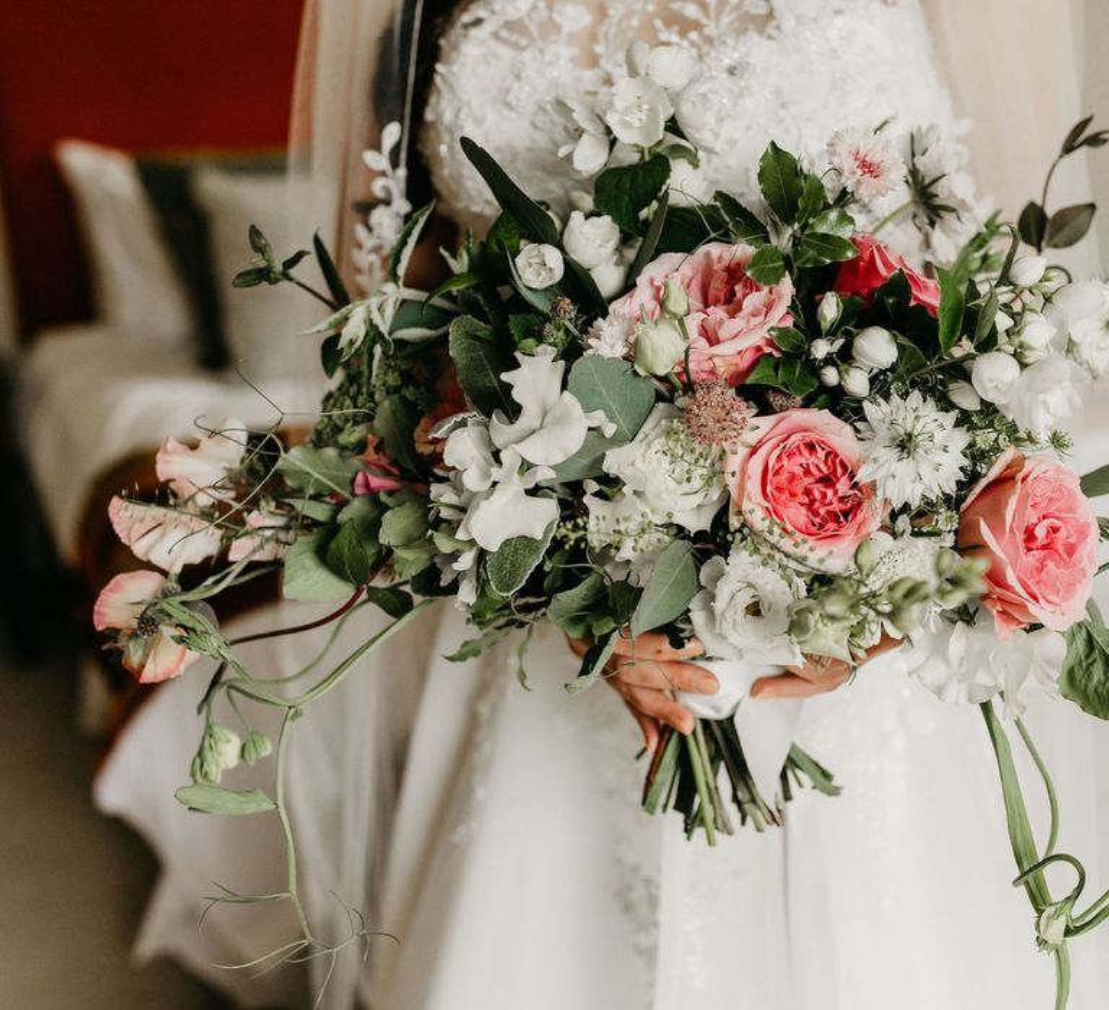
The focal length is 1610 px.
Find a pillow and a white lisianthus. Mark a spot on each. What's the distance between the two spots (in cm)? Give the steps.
Pillow: pixel (126, 248), depth ≈ 281.8 cm
White lisianthus: pixel (670, 472), depth ≈ 80.3 cm
Offset across the image ≈ 91.4 cm
Depth offset = 281.8 - 80.3 = 201.5 cm
Total distance = √(offset across the image² + depth offset²) = √(91.4² + 201.5²) = 221.3 cm
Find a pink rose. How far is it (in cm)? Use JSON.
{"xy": [1031, 541], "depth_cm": 79.1}
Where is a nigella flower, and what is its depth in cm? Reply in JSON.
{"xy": [911, 449], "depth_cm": 78.6}
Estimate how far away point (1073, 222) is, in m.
0.944
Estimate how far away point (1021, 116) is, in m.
1.044
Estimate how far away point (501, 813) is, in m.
1.122
